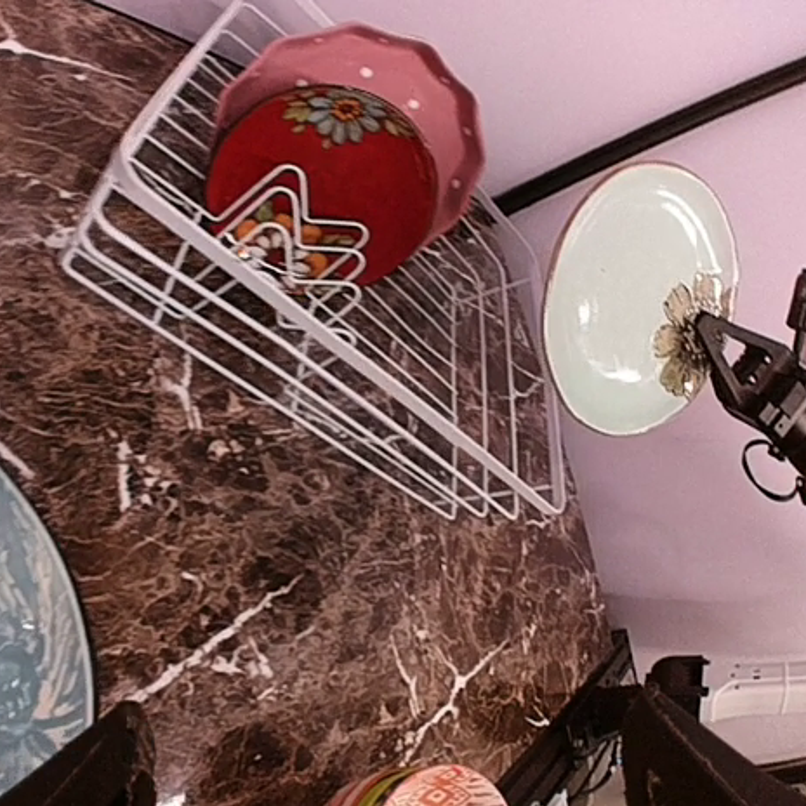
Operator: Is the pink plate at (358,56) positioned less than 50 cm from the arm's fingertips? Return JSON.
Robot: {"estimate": true}
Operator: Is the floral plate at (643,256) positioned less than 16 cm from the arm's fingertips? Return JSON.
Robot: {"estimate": false}
